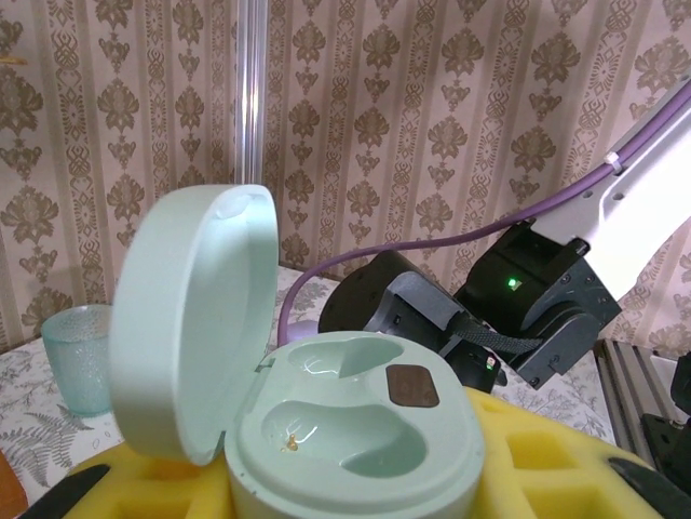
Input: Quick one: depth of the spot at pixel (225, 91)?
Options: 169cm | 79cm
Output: 79cm
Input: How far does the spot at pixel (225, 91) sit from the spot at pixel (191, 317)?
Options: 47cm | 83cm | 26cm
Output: 83cm
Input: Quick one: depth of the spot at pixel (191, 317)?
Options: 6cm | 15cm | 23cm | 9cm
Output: 6cm
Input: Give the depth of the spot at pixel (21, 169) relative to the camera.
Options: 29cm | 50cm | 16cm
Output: 50cm
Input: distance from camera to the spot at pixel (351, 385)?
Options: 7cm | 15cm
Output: 7cm
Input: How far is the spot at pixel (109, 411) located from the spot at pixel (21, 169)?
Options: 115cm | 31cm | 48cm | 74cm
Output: 31cm
